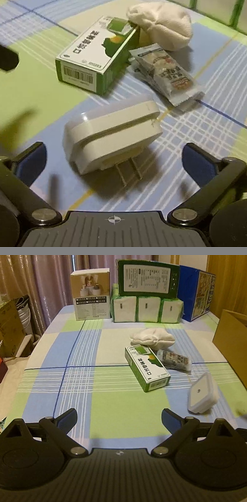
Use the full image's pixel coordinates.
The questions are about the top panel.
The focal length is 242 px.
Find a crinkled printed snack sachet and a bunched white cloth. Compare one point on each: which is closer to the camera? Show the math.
Crinkled printed snack sachet: pixel (164, 73), depth ≈ 24.2 cm
Bunched white cloth: pixel (160, 24), depth ≈ 26.9 cm
Compare the depths: 24.2 < 26.9
Answer: crinkled printed snack sachet
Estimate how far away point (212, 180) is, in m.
0.074
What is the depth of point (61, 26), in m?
0.343
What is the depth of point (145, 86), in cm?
25.7
